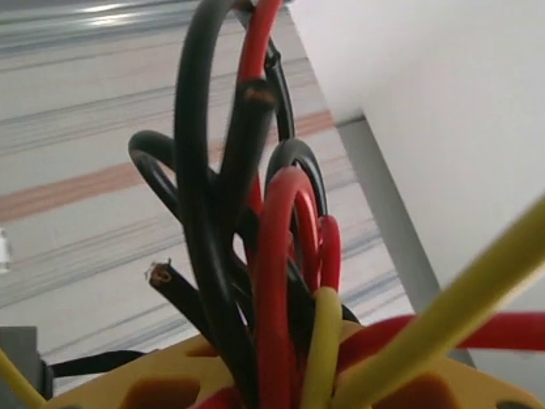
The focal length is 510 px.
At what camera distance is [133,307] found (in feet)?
2.337

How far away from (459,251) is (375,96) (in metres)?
0.791

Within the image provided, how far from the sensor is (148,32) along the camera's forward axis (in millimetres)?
811

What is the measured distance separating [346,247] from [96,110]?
45.6 centimetres

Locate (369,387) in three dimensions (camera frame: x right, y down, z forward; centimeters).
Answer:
(1.1, 2.1, 6.1)

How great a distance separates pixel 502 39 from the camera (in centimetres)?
161.1

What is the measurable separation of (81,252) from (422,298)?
6.809 ft

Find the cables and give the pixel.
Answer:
(259, 242)

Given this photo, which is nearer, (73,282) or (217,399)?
(217,399)

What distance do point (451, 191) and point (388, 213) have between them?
1.432 ft

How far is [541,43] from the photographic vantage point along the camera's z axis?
1.500 metres

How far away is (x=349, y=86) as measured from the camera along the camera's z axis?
2.016m

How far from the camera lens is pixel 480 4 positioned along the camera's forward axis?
1627mm

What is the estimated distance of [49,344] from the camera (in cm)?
66.1

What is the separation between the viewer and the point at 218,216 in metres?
0.066

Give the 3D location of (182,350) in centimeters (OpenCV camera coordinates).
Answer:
(-1.4, 2.3, 8.2)

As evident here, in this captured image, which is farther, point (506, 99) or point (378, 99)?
point (378, 99)

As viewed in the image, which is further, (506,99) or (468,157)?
(468,157)
